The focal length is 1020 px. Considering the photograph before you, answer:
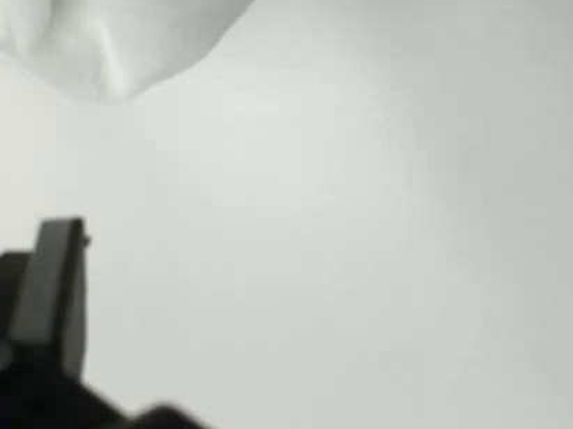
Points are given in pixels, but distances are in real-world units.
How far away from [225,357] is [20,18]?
1.168 ft

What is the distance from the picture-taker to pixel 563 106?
531 mm

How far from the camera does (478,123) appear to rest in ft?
1.756

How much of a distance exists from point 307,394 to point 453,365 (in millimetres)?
83

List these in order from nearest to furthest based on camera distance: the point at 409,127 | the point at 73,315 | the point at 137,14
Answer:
the point at 73,315 < the point at 137,14 < the point at 409,127

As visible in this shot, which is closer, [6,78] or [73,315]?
[73,315]

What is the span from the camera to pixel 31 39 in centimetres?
26.8

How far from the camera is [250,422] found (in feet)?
1.986

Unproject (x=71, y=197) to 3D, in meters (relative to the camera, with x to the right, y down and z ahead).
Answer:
(-0.120, -0.010, 0.561)

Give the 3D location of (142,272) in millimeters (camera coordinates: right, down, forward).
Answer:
(-82, 33, 575)

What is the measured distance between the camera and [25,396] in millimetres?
108

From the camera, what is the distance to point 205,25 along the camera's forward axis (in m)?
0.275

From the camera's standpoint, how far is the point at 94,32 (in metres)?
0.271

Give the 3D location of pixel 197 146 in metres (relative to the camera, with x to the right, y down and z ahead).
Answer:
(-0.048, -0.036, 0.547)

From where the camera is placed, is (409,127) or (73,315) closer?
(73,315)

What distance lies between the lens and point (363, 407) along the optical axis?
0.597 m

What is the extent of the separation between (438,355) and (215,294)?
12.7 cm

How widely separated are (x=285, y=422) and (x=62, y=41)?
375 millimetres

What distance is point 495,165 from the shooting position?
1.782 ft

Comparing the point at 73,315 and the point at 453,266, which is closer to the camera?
the point at 73,315

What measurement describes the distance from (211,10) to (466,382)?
371 millimetres

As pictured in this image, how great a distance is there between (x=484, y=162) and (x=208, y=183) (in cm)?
14.4

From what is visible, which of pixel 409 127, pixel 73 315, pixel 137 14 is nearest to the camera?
pixel 73 315
